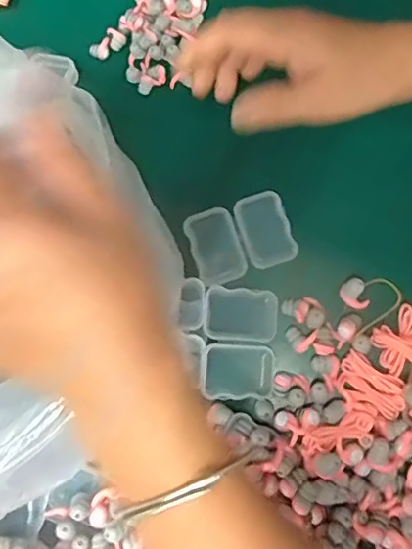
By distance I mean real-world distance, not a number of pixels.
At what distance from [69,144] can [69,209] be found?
0.039 metres

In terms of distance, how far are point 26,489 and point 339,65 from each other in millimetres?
297

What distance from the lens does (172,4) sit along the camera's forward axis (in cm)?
43.6

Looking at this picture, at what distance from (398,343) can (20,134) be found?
0.917ft

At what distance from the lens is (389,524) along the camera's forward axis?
373 mm

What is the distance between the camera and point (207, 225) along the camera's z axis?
0.425m

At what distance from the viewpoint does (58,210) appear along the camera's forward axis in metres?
0.210

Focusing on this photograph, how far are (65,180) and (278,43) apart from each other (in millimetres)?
153

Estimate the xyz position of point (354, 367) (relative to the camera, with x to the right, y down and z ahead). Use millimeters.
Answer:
(106, 65, 397)

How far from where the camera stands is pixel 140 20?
1.428 ft

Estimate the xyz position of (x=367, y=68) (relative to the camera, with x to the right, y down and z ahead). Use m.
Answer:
(0.089, -0.114, 0.296)

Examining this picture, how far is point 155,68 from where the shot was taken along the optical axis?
0.438 metres

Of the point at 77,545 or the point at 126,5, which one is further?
the point at 126,5

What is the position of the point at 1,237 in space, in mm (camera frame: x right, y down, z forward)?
(-66, -13, 194)

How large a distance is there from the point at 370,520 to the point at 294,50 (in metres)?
0.299

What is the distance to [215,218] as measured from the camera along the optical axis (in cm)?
42.6

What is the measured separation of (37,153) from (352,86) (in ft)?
0.571

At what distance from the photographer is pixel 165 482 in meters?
0.215

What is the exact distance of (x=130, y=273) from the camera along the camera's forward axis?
0.218 m
